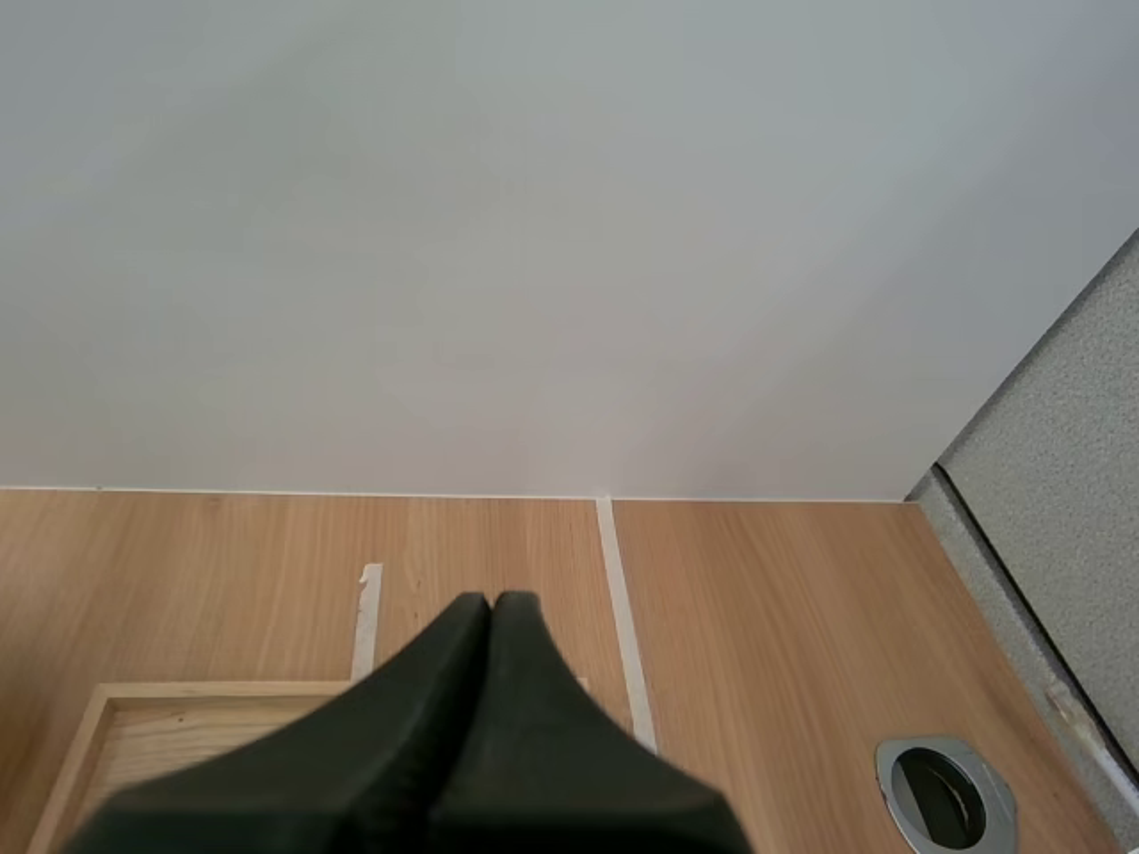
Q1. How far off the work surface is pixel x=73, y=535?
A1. 0.0 centimetres

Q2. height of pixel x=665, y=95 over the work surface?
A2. 29.8 centimetres

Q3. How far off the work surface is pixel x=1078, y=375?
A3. 17.5 centimetres

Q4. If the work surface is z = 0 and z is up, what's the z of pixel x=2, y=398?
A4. 8.7 centimetres

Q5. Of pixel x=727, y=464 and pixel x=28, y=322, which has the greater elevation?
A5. pixel x=28, y=322

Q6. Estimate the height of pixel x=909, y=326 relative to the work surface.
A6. 18.0 centimetres

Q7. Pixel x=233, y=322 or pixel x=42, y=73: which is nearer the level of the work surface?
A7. pixel x=233, y=322

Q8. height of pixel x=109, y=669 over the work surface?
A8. 0.0 centimetres

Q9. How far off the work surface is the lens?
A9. 39.8 centimetres

